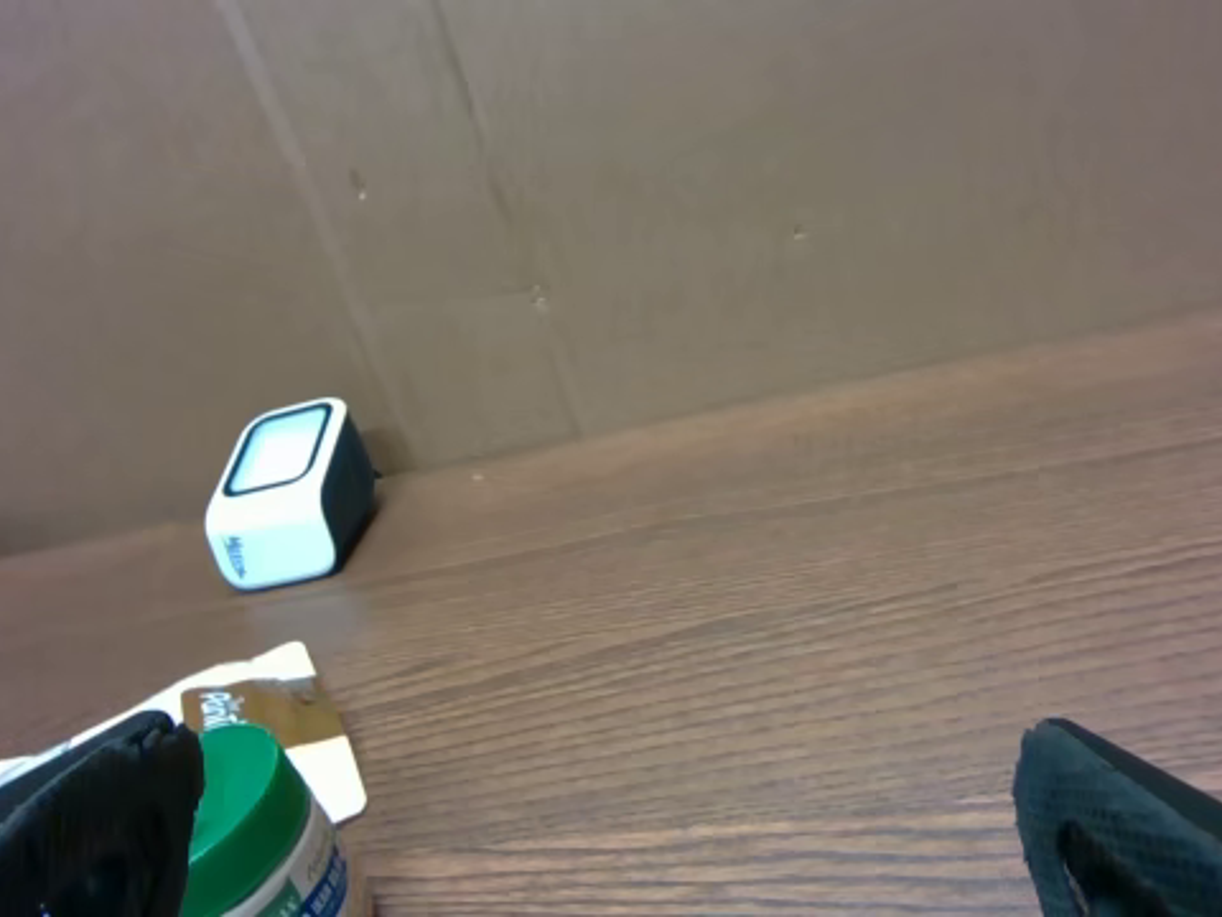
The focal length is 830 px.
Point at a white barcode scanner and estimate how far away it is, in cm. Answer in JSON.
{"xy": [288, 508], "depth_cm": 54.8}
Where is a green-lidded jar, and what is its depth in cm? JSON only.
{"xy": [266, 854], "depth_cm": 25.4}
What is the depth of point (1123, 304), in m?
0.560
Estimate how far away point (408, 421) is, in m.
0.683
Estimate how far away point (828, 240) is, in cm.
56.8
